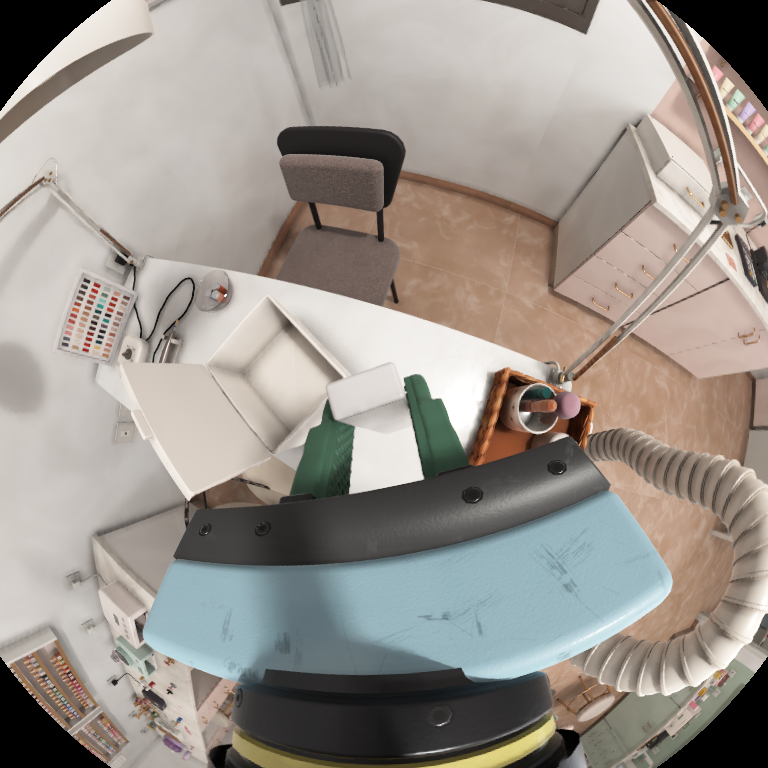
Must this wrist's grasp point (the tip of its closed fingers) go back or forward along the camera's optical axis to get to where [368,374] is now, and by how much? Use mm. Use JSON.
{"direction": "back", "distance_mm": 41}

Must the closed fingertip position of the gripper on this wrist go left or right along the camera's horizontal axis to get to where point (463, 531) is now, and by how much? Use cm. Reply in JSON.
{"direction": "right", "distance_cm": 1.8}

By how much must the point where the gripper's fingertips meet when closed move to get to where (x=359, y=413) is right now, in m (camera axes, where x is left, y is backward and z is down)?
(0.007, 0.042, 0.003)

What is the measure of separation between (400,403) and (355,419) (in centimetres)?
2.0

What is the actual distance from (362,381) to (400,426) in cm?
12.3

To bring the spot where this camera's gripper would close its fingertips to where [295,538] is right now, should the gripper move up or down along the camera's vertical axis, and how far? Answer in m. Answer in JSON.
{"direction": "down", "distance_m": 0.026}

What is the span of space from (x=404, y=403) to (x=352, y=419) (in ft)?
0.076

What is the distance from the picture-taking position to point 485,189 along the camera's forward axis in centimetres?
130.6

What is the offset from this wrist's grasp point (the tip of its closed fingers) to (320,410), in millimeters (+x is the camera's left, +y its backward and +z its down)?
(92, -262, 31)

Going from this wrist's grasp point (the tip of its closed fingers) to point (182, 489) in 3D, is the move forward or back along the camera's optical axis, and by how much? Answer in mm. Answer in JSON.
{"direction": "forward", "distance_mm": 89}

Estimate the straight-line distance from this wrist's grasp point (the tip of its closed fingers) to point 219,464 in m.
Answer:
0.258

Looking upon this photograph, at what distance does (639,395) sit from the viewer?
122.7 cm

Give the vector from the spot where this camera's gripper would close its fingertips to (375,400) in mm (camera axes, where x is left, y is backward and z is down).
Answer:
(0, 43, -2)

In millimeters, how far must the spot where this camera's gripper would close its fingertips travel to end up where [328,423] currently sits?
38

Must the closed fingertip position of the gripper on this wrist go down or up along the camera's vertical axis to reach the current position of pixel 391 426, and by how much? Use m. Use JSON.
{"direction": "down", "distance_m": 0.022}

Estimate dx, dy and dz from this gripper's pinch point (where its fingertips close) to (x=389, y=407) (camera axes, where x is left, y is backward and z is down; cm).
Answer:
(-0.5, 3.4, 0.1)

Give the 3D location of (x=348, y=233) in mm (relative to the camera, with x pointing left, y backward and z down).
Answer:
(125, -899, -530)

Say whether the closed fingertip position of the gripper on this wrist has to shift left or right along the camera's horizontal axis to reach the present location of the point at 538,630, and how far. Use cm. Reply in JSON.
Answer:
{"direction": "right", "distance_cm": 2.6}

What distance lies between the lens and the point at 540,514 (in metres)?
0.045

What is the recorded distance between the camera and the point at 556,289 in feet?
3.997
